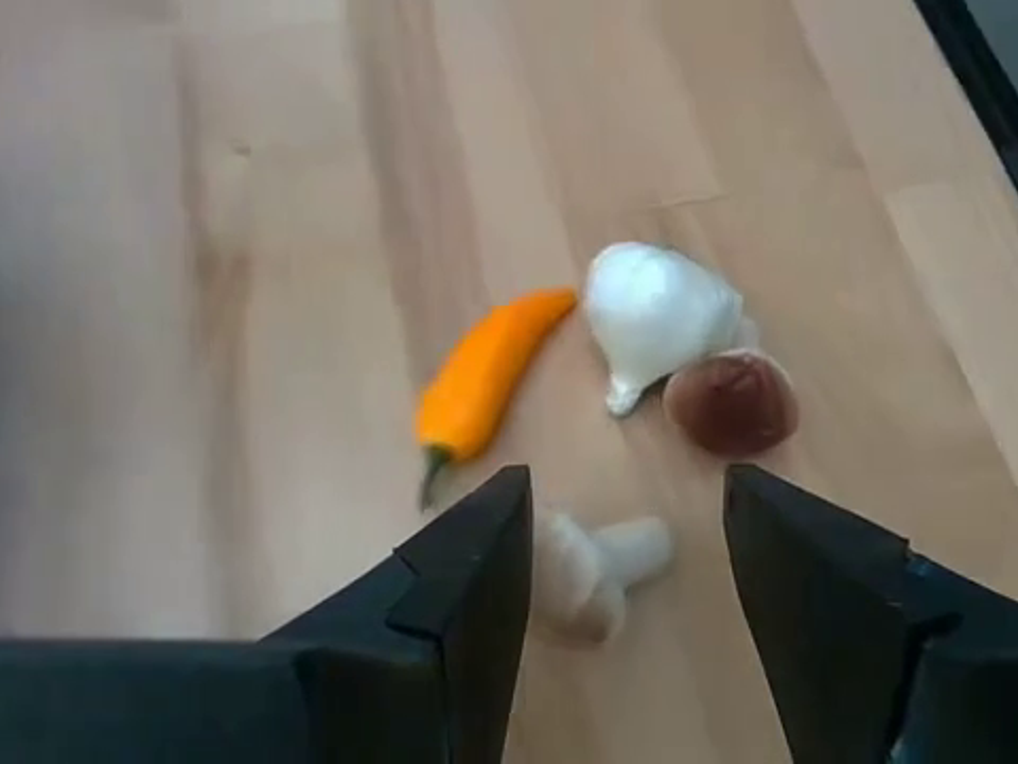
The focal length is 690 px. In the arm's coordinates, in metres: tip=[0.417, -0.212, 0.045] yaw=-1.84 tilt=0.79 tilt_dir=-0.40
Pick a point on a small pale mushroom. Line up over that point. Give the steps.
Small pale mushroom: at (599, 569)
Where the gripper would land: (604, 539)
Error right in the picture ≈ -0.003 m
Error up in the picture ≈ -0.006 m
Picture right, in the arm's axes = (cos(yaw), sin(yaw)) = (cos(-1.84), sin(-1.84)) = (-0.266, -0.964)
Picture up, in the arm's axes = (-sin(yaw), cos(yaw)) = (0.964, -0.266)
Move = error right × picture right + error up × picture up = -0.003 × (-0.266, -0.964) + (-0.006) × (0.964, -0.266) = (-0.005, 0.004) m
New position = tip + move = (0.417, -0.212) + (-0.005, 0.004) = (0.412, -0.208) m
Distance to move = √((-0.005)² + 0.004²) = 0.006 m
Lined up already (within 0.02 m)? 0.006 < 0.02, so yes
